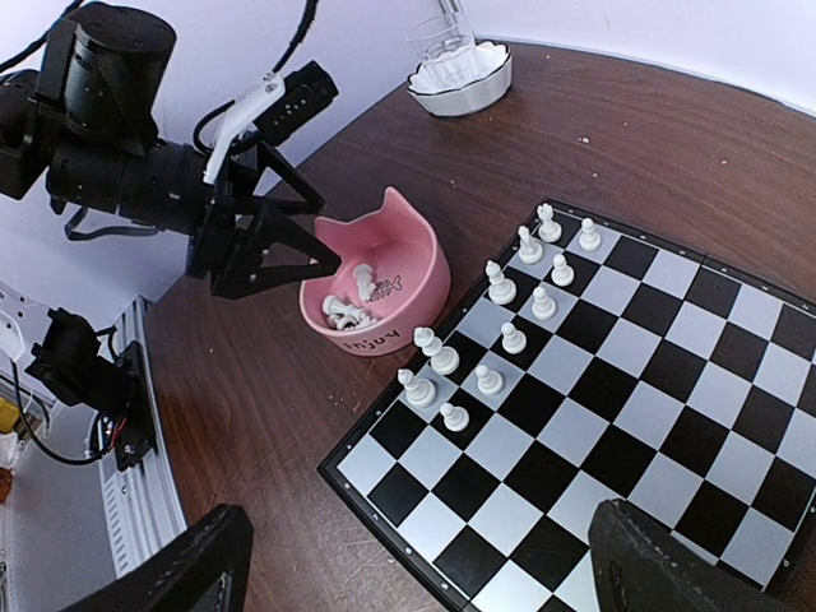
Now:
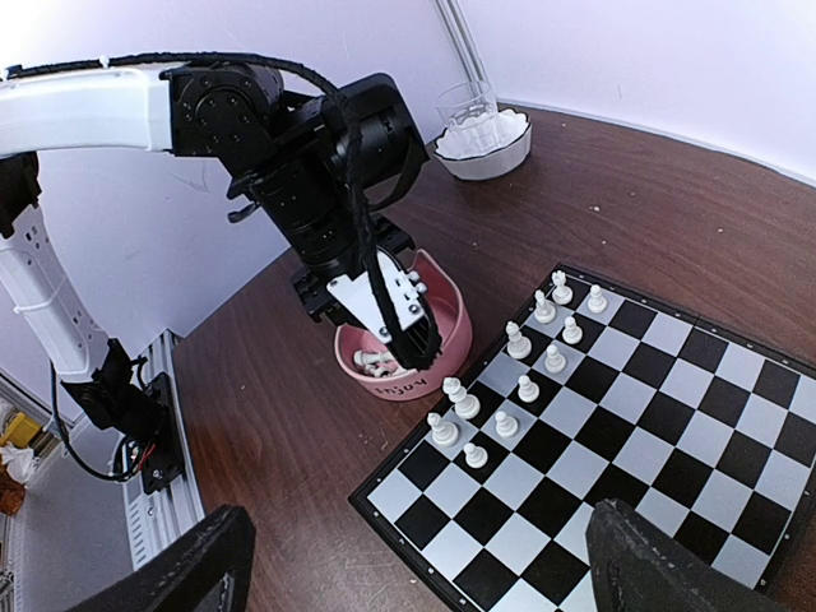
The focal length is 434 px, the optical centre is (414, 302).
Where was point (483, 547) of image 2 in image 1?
[466, 523]
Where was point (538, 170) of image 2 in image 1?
[520, 102]
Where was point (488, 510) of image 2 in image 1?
[471, 480]
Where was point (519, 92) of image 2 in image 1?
[498, 26]
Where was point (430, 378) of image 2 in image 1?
[403, 329]
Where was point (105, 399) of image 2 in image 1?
[65, 376]
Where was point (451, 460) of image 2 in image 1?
[428, 423]
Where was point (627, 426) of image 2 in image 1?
[629, 380]
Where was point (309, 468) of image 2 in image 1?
[278, 435]
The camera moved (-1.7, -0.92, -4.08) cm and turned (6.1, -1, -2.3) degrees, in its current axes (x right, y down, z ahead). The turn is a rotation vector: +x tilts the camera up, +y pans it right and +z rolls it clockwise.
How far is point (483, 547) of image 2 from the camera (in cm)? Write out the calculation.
Same point in image 1: (466, 523)
Lens distortion: too large to triangulate
Depth by eye ≈ 25.0 cm
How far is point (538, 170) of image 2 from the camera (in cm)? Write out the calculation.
Same point in image 1: (520, 102)
Lens distortion: too large to triangulate
Depth by eye ≈ 52.8 cm
